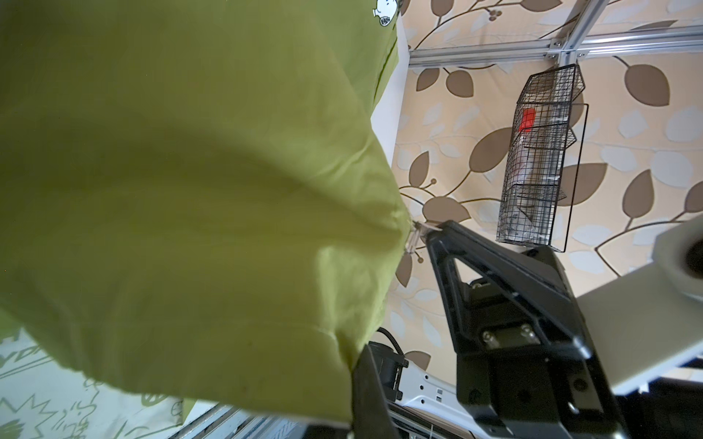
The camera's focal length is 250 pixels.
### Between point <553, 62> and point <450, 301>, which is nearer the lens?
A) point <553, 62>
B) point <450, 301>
B

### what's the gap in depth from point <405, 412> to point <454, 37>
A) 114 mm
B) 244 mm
B

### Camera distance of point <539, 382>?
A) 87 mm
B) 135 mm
B

